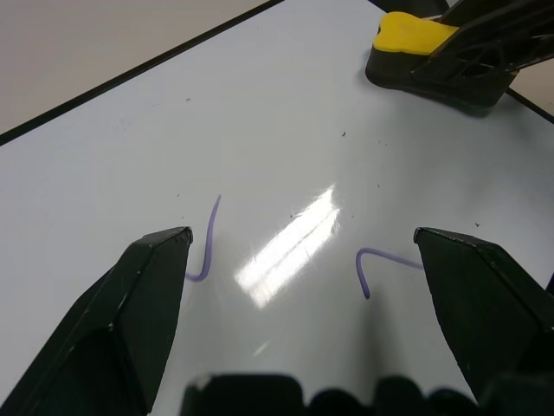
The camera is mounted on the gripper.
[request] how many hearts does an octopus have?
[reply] An octopus has three hearts.
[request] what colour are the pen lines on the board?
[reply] Purple
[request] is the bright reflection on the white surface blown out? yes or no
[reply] Yes
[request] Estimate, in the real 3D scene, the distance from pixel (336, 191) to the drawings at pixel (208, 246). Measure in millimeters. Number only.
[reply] 58
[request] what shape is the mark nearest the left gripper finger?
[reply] like a hook or letter J
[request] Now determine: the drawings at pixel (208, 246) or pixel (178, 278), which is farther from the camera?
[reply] drawings at pixel (208, 246)
